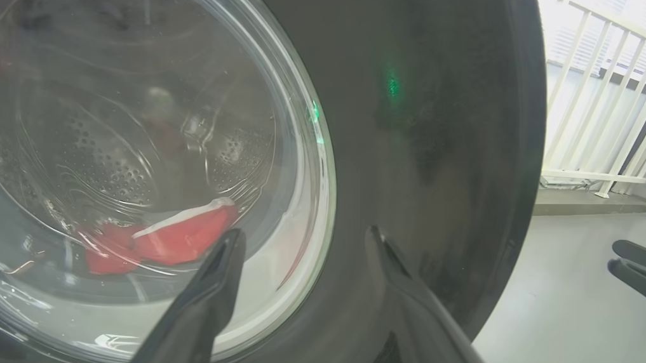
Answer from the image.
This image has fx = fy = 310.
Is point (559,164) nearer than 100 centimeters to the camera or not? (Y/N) N
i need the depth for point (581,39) roughly 144.0 centimeters
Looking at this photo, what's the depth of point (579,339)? roughly 79.6 centimeters
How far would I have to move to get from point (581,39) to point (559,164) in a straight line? roughly 59.3 centimeters
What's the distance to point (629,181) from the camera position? roughly 159.1 centimeters
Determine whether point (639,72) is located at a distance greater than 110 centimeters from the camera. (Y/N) Y
